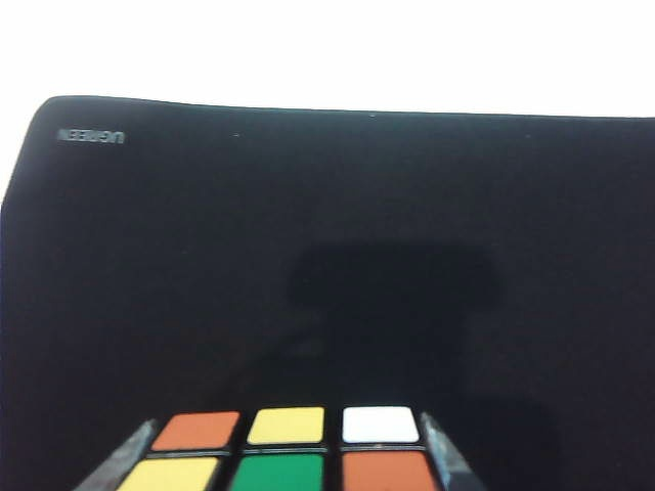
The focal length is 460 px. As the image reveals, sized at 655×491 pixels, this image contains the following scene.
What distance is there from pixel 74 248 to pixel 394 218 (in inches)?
5.91

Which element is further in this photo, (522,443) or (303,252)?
(303,252)

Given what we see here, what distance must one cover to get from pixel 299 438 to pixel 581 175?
0.162 metres

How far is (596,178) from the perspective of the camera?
0.631 feet

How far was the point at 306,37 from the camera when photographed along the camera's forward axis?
23.7 cm

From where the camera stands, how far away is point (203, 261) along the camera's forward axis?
20.8 centimetres

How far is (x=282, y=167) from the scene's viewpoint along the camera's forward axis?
21.5cm

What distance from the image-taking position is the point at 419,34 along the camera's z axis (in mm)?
227

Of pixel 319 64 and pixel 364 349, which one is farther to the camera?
pixel 319 64

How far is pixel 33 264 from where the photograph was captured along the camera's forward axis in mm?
221

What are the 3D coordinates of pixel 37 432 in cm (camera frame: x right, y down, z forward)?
(-12.6, 8.0, 19.9)

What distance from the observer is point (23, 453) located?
197mm

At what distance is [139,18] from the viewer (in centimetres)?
25.7

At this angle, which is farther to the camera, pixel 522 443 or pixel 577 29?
pixel 577 29

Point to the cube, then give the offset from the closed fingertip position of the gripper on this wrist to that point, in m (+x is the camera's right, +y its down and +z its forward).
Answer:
(288, 459), offset (0.000, 0.004, -0.007)

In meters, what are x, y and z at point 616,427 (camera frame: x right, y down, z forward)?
(0.101, 0.066, 0.167)

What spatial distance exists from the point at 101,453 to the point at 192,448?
12.8 cm

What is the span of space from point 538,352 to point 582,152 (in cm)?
8.6
